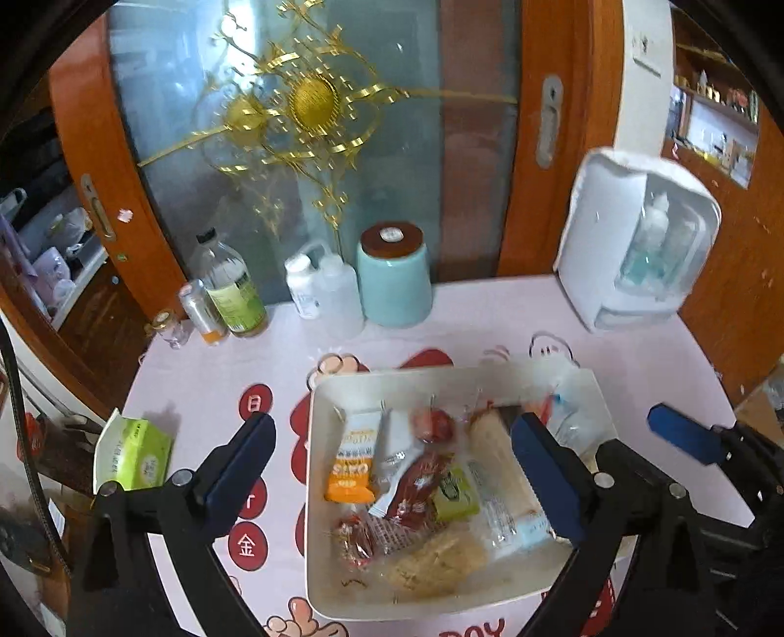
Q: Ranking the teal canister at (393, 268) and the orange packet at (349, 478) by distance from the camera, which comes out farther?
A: the teal canister
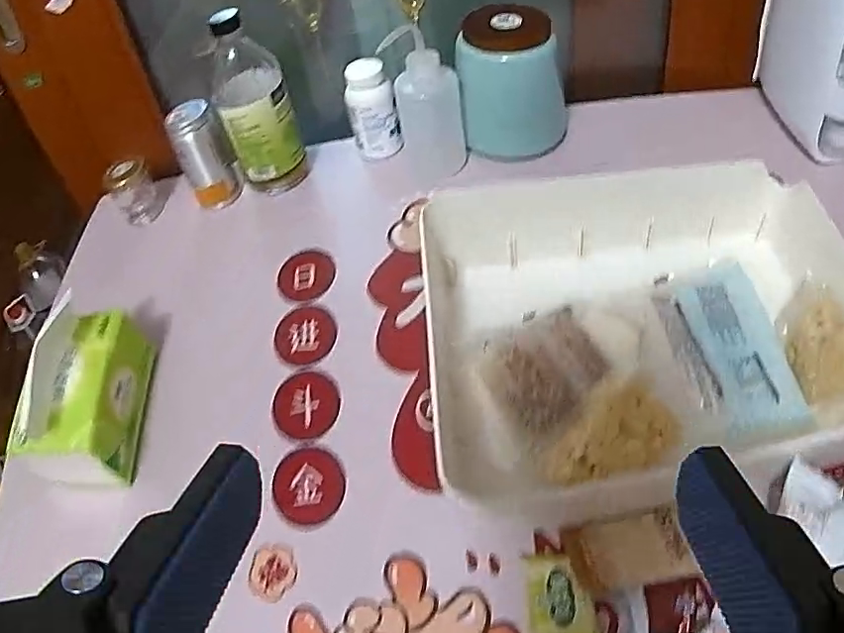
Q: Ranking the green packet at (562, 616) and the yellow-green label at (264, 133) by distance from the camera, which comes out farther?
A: the yellow-green label
